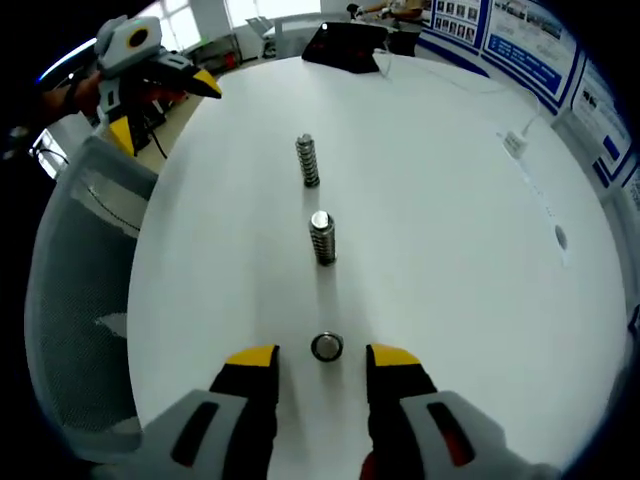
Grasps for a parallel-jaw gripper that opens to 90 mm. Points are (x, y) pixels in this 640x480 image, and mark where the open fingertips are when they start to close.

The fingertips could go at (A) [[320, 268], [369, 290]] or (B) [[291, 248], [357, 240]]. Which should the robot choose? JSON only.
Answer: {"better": "B", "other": "finger_hits_object"}

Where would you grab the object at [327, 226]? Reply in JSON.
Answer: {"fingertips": [[301, 234], [347, 253]]}

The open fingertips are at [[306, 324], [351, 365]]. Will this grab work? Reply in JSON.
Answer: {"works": true}

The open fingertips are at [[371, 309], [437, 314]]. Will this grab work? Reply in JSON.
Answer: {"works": false, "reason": "misses"}

